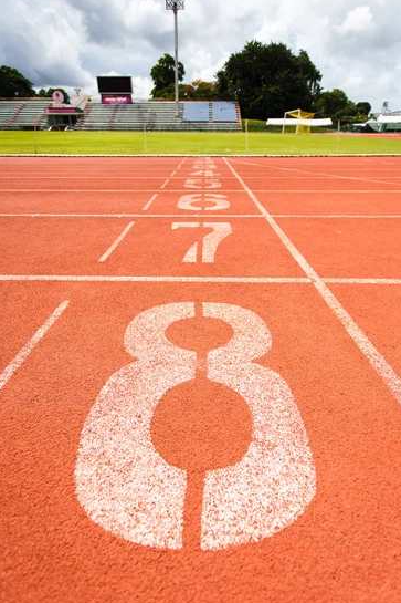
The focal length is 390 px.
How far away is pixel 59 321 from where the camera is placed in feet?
14.6

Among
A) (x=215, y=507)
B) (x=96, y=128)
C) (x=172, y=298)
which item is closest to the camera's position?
(x=215, y=507)

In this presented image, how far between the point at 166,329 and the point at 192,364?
737mm

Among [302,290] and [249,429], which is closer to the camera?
[249,429]

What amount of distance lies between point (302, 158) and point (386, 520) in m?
26.0

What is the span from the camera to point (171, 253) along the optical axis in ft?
22.2

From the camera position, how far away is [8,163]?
22.8 metres

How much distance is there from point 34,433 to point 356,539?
222cm

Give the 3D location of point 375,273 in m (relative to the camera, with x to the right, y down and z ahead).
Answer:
(2.62, -0.41, 5.85)

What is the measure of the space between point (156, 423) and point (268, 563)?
1.22 m

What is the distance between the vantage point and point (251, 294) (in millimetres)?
5095

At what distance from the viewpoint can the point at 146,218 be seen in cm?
930

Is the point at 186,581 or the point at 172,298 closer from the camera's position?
the point at 186,581

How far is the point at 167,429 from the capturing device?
2853 millimetres

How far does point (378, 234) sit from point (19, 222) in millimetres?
7827

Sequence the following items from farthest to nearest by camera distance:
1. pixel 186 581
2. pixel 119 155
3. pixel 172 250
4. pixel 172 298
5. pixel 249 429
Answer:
pixel 119 155, pixel 172 250, pixel 172 298, pixel 249 429, pixel 186 581

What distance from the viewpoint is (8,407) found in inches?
123

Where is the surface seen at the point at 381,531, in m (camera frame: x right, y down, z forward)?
(1.01, 1.28, 2.17)

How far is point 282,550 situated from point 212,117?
238 feet

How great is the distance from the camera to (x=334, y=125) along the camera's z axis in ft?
253

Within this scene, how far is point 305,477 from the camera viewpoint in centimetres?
249

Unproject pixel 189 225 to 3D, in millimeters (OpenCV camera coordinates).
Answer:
(-243, -1679, 8593)

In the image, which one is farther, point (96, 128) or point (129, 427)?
point (96, 128)
